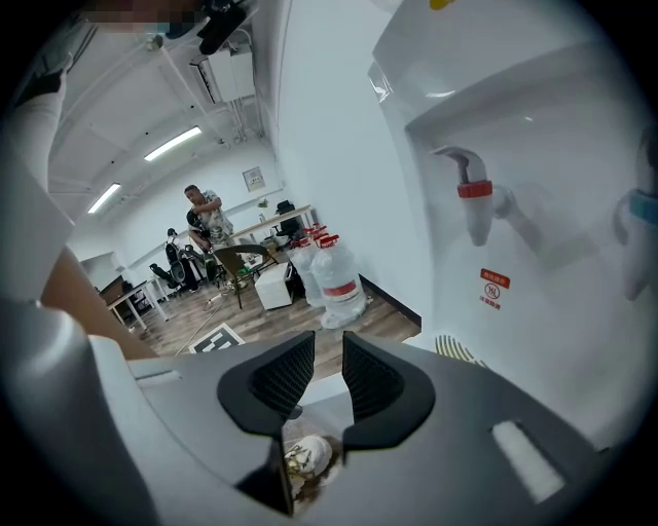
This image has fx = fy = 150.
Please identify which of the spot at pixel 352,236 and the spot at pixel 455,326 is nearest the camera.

The spot at pixel 455,326

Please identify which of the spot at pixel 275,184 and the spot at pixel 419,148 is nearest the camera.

The spot at pixel 419,148

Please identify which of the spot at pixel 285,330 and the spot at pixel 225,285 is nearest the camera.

The spot at pixel 285,330

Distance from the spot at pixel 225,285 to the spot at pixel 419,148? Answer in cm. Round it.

Roughly 307 centimeters

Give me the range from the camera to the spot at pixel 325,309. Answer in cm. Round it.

Roughly 107 centimeters

